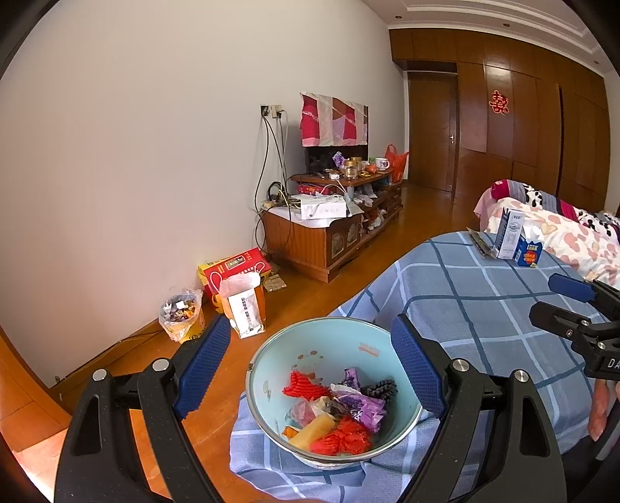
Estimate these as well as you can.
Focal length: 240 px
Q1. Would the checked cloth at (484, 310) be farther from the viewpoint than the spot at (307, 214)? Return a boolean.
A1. False

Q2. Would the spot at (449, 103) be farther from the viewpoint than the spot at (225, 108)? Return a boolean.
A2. True

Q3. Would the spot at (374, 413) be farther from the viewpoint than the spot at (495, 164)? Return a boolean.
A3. False

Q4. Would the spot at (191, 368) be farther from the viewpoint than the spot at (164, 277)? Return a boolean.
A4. False

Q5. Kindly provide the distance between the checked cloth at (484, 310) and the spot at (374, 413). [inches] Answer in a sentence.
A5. The distance from the checked cloth at (484, 310) to the spot at (374, 413) is 9.9 inches.

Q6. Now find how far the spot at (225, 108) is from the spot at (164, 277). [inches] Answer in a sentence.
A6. Going straight from the spot at (164, 277) to the spot at (225, 108) covers 38.4 inches.

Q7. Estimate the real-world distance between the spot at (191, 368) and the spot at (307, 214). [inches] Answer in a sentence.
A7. The actual distance between the spot at (191, 368) and the spot at (307, 214) is close to 46.9 inches.

